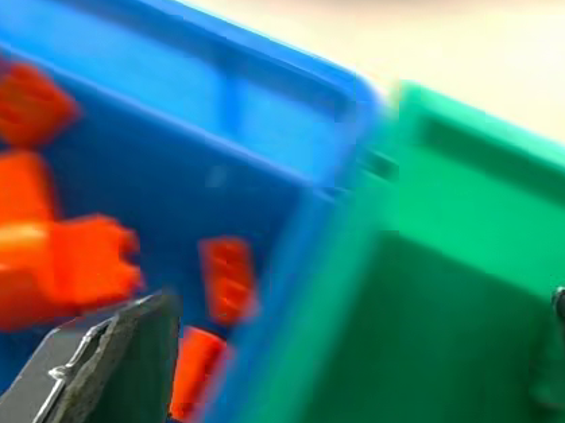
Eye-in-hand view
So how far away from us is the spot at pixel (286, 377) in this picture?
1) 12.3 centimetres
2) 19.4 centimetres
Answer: 1
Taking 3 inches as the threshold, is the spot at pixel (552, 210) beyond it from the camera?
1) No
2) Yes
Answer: 2
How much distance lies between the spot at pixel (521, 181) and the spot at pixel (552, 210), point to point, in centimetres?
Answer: 1.6 centimetres
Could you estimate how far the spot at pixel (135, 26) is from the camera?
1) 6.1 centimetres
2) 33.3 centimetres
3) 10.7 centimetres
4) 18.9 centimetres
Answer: 4
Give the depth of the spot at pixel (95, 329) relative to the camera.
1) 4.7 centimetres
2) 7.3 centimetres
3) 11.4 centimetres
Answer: 2
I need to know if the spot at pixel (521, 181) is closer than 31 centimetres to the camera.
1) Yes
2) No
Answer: 1
